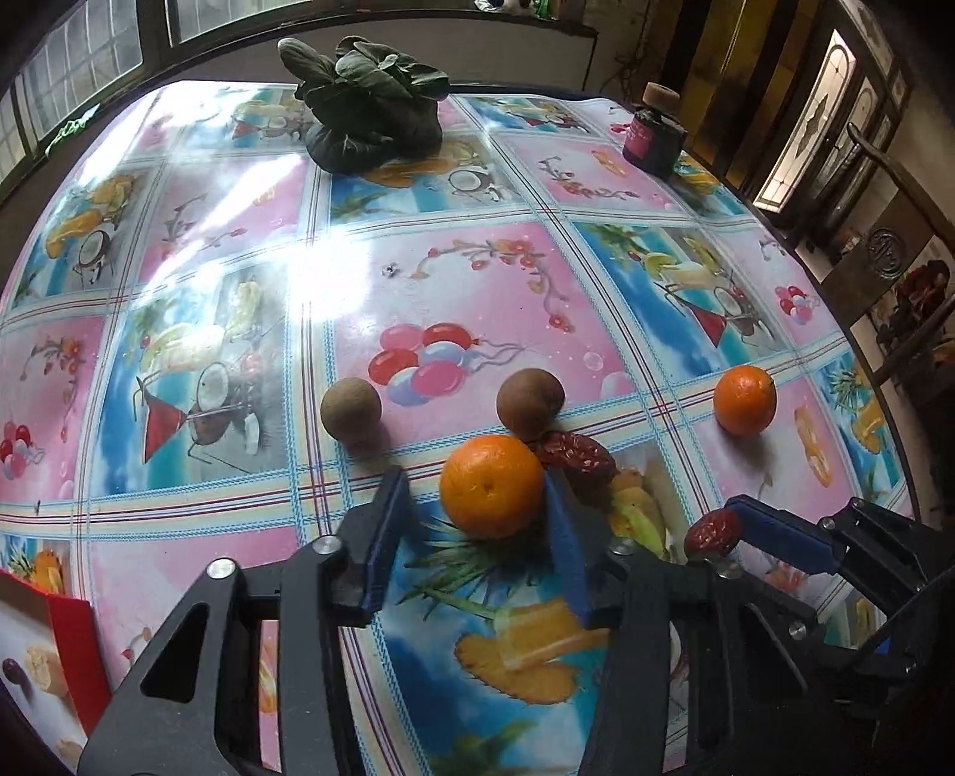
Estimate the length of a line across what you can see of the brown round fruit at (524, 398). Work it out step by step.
True span ≈ 2.2 cm
Edges: (502, 383), (553, 418)
Span in the image = √((553 - 502)² + (418 - 383)²) = 62 px
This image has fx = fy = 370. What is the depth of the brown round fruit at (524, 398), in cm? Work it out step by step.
Distance = focal length · true span / span in the image = 370 · 2.2 / 62 = 13.1 cm
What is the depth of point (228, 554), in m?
0.106
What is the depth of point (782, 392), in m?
0.169
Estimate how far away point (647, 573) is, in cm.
6.7
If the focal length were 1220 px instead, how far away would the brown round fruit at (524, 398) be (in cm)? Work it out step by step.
Distance = focal length · true span / span in the image = 1220 · 2.2 / 62 = 43.3 cm
